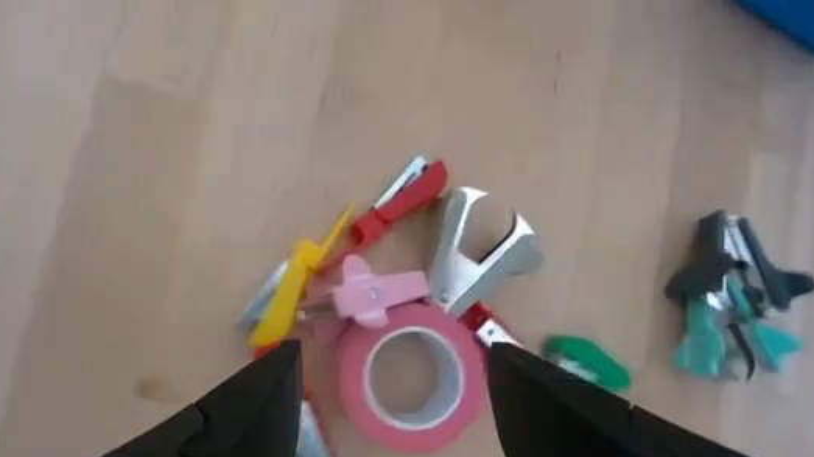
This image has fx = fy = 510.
Input: To keep clear of the teal-grey remover at (733, 293), which way should the gripper head, right or left, from the camera's view?
Options: left | right
Output: left
Input: Would moving the gripper right in the camera's view bring it closer to the teal-grey remover at (733, 293)?
Options: yes | no
Output: yes
Input: Tearing strips off a print of this image starting at its top, which of the pink tape or the stapler remover at (464, 274) is torn away first?
Options: the pink tape | the stapler remover
Output: the stapler remover
Input: If this photo were turned upside down, which would then appear higher in it: the stapler remover at (464, 274) or the pink tape?
Options: the stapler remover | the pink tape
Output: the pink tape
